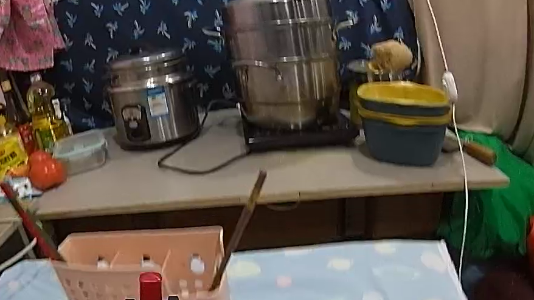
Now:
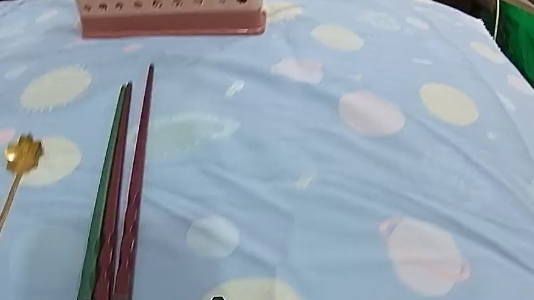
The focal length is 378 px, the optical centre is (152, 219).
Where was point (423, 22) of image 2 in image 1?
[378, 295]
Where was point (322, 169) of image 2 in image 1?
out of view
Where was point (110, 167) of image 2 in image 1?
out of view
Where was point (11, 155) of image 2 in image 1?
out of view
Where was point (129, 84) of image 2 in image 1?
out of view
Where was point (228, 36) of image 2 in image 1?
out of view
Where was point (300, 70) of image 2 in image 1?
out of view
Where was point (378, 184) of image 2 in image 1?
out of view
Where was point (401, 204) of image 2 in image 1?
out of view
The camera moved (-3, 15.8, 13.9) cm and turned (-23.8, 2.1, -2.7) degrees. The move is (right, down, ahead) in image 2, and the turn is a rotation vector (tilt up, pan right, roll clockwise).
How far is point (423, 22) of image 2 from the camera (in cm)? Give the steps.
In image 1: (378, 295)
Lens distortion: too large to triangulate
Estimated depth ≈ 30.6 cm
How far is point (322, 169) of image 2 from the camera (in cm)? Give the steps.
In image 1: out of view, so can't triangulate
Estimated depth ≈ 19.1 cm
